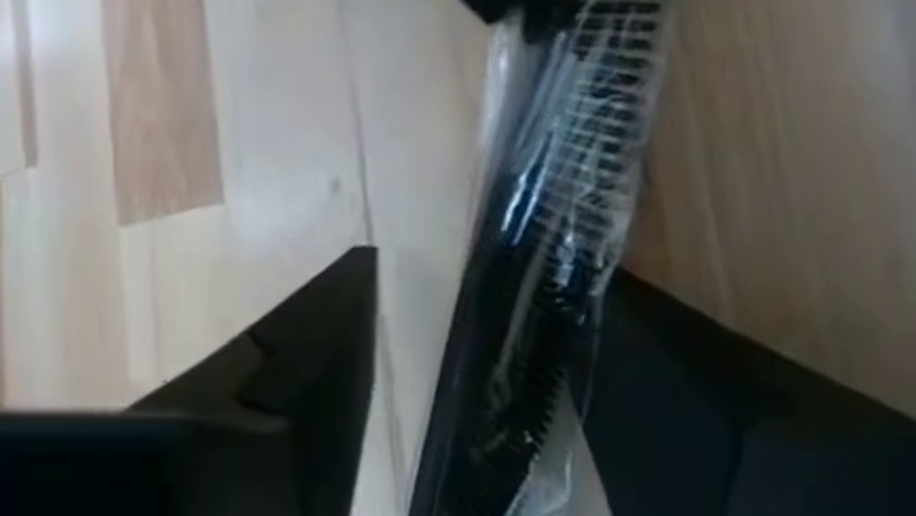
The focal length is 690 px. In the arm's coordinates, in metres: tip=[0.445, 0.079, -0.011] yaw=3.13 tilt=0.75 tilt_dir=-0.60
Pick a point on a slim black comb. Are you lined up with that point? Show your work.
Slim black comb: at (561, 199)
Going straight down, the gripper lands at: (474, 274)
Offset right in the picture ≈ 0.019 m
Offset up in the picture ≈ 0.012 m
Picture right, in the arm's axes = (cos(yaw), sin(yaw)) = (cos(3.13), sin(3.13)) = (-1.000, 0.012)
Picture up, in the arm's axes = (-sin(yaw), cos(yaw)) = (-0.012, -1.000)
Move = offset right × picture right + offset up × picture up = 0.019 × (-1.000, 0.012) + 0.012 × (-0.012, -1.000) = (-0.019, -0.012) m
Goal = tip + move = (0.445, 0.079) + (-0.019, -0.012) = (0.426, 0.067) m
Length of the move = √((-0.019)² + (-0.012)²) = 0.022 m
Lined up (within 0.02 m)? 0.022 ≥ 0.02, so no
